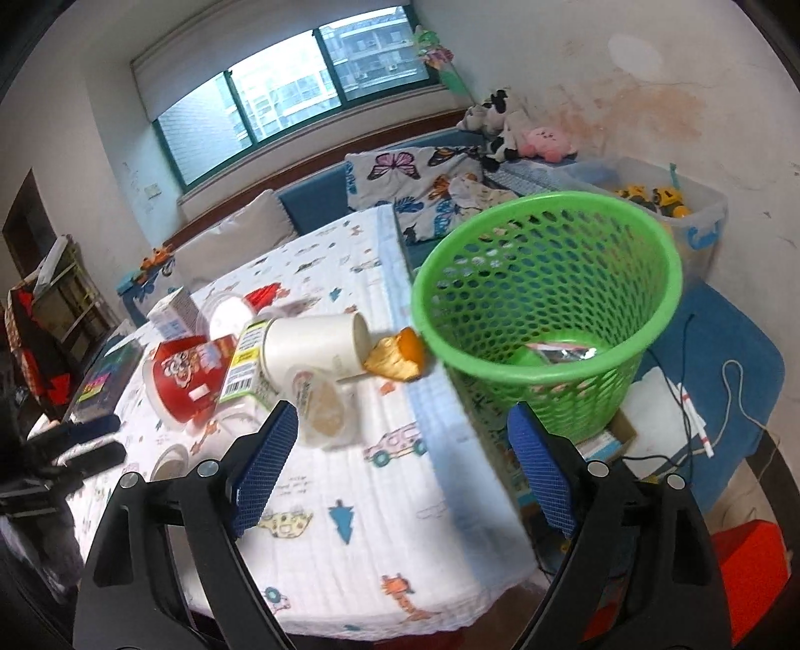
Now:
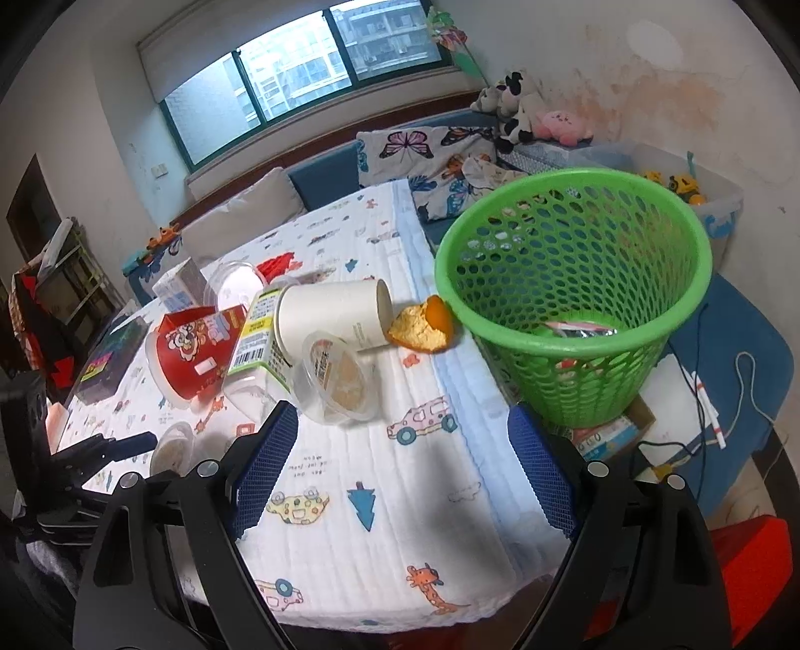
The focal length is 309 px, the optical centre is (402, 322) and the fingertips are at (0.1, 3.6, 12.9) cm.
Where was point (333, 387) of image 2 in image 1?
[315, 415]
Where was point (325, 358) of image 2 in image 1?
[307, 388]
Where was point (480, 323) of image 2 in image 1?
[452, 353]
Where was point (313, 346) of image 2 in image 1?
[295, 378]
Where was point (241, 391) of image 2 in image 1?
[232, 417]
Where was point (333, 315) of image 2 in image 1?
[314, 348]
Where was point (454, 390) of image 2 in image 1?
[425, 416]
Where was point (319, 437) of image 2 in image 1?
[304, 459]
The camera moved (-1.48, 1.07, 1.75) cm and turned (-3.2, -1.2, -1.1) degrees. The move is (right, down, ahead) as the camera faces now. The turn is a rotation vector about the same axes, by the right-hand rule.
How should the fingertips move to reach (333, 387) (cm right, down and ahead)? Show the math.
Same point in image 1: (315, 415)
Lens distortion: too large to triangulate
Depth ≈ 20.2 cm
Right of the camera ≈ -4.7 cm
Down from the camera ≈ 4.4 cm
From the fingertips = (right, down, depth) - fingertips = (-4.7, 4.4, 20.2) - (0.1, 3.6, 12.9) = (-4.8, 0.8, 7.3) cm
Is that point where the fingertips would close? no
